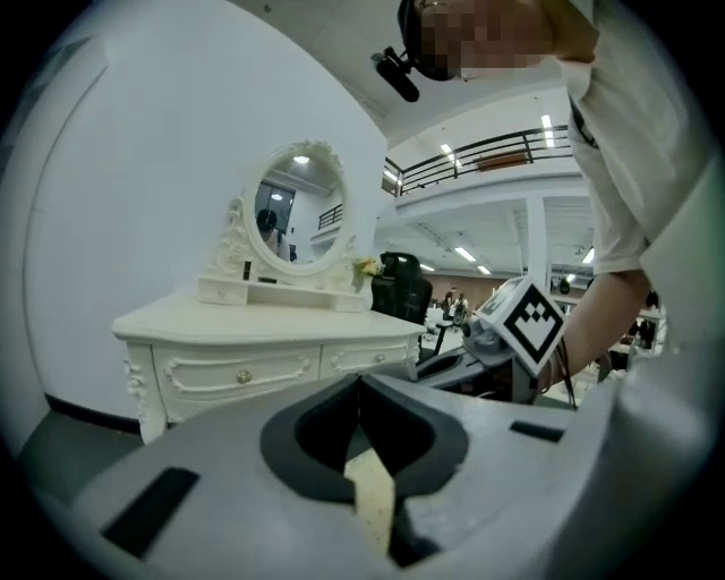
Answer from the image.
1. What's farther from the viewpoint: point [472, 356] or point [401, 214]?
point [401, 214]
2. Tell me how far into the scene point [465, 169] sits, measured from the camera.
2.35m
3. How far does point [483, 227] lie from the point of view of this shot?
2.96m
